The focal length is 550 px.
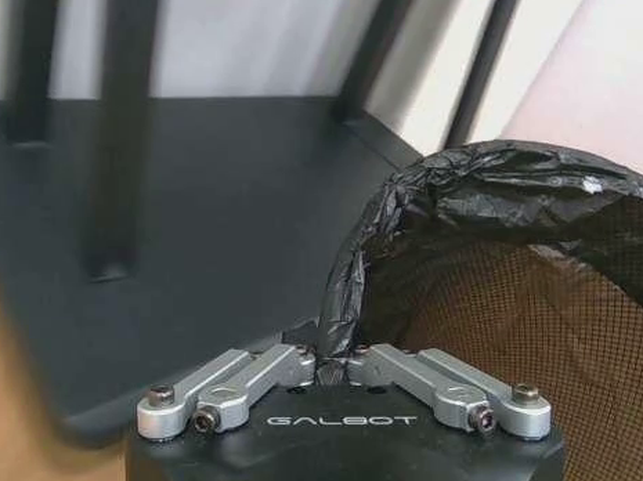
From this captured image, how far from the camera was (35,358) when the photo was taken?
0.383 metres

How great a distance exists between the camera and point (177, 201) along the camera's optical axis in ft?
1.908

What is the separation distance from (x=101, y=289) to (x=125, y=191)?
8.9 cm

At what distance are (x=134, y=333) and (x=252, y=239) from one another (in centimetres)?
18.2

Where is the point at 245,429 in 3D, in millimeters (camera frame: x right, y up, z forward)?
(-22, -55, 160)

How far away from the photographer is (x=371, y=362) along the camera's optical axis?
188 millimetres

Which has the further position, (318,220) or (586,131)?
(586,131)

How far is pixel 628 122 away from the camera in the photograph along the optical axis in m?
1.064

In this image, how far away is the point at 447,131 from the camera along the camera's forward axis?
0.779 metres

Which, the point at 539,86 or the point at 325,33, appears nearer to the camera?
the point at 325,33

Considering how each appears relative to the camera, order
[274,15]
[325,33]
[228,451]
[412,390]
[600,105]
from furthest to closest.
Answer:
[600,105], [325,33], [274,15], [412,390], [228,451]

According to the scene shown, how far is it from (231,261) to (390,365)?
37.8cm

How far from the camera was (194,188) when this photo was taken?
609 mm

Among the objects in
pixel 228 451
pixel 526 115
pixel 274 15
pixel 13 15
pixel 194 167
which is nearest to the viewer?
pixel 228 451

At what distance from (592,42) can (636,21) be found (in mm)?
81

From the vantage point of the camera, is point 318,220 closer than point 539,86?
Yes

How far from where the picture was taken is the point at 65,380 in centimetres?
37.9

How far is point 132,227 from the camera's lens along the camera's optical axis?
17.57 inches

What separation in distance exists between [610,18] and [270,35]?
2.218 ft

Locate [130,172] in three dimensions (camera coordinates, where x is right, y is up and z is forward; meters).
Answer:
(-0.150, 0.054, 0.420)

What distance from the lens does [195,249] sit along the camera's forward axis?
0.534 m

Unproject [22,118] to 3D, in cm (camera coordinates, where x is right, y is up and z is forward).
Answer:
(-30.4, 12.4, 53.2)

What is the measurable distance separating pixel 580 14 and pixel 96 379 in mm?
1112
